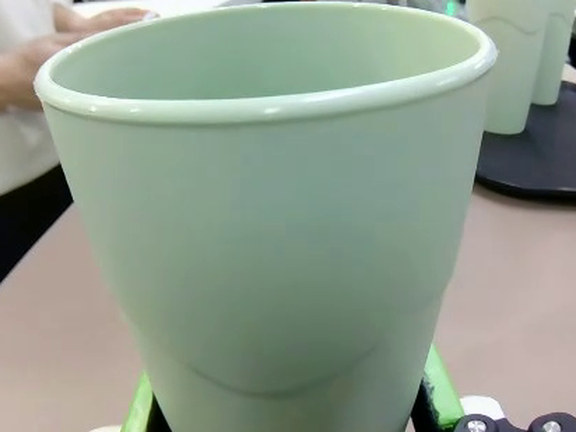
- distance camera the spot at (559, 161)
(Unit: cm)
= 42.6
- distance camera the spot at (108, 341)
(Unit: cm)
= 24.4
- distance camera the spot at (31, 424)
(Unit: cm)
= 19.4
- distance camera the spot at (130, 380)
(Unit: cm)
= 22.2
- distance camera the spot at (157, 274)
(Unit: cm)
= 6.8
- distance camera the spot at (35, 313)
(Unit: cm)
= 25.8
